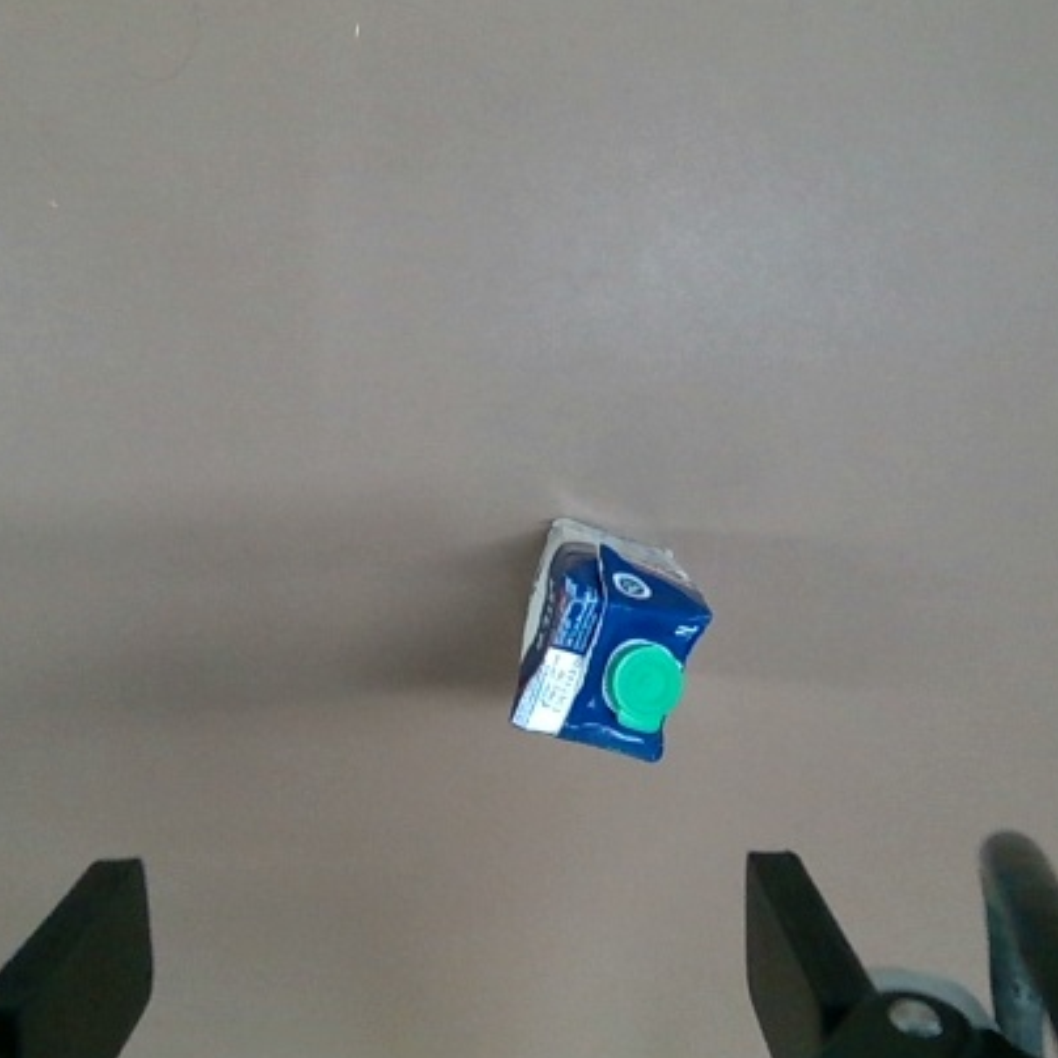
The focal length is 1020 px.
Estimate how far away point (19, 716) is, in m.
0.64
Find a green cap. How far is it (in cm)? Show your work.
Position in the image: (645, 674)
Opposite edges: (622, 724), (661, 647)
Span in the image = √((661 - 622)² + (724 - 647)²) = 86 px
Actual span ≈ 3.5 cm
Distance = focal length · actual span / span in the image = 1020 · 3.5 / 86 = 41.5 cm
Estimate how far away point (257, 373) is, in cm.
60.8
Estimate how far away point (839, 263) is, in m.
0.59
